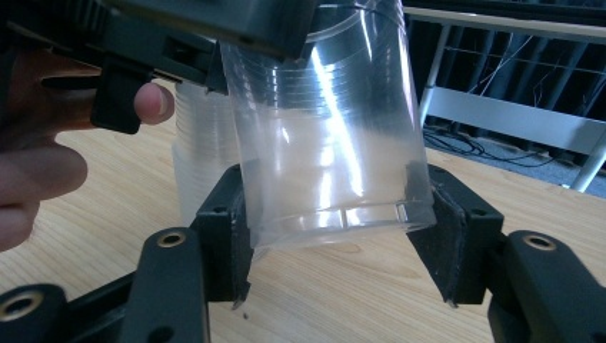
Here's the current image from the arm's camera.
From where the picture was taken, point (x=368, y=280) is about nine inches away.
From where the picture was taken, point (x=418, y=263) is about ten inches away.
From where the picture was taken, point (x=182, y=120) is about seven inches away.
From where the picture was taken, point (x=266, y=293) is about nine inches away.
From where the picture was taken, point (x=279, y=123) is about three inches away.
